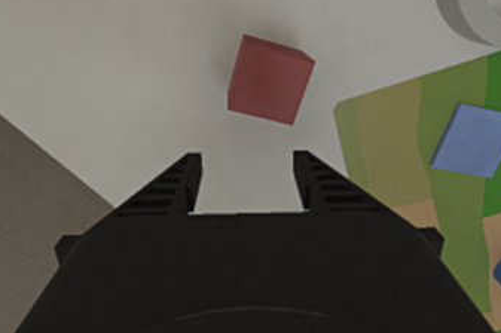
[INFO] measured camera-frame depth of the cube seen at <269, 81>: 19.1 cm
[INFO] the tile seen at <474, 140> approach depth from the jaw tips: 8.9 cm
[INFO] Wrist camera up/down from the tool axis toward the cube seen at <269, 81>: up
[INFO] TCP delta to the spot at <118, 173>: 9.9 cm to the left, 5.2 cm down and 8.1 cm forward
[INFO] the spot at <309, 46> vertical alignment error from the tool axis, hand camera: 4.3 cm up
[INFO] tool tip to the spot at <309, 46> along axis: 8.7 cm
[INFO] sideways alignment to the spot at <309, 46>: 4.4 cm to the right
